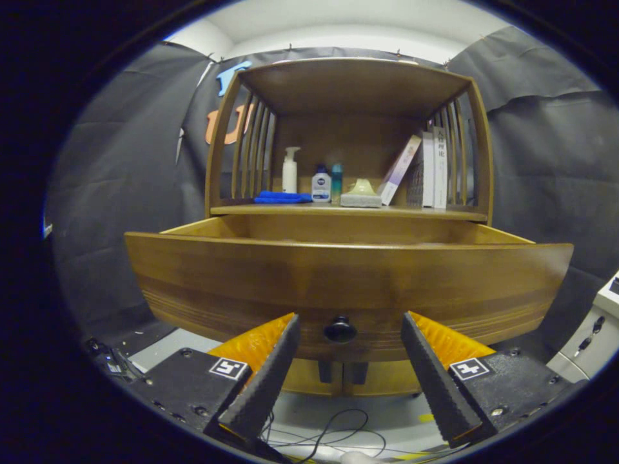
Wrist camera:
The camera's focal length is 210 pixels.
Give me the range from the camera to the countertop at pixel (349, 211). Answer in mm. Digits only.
331
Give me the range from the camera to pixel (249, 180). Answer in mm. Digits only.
546
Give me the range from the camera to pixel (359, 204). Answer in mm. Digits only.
345
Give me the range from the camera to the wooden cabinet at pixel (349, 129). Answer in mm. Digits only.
621
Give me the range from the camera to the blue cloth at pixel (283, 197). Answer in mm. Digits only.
559
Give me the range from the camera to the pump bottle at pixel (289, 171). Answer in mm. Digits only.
608
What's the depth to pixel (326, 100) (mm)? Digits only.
518
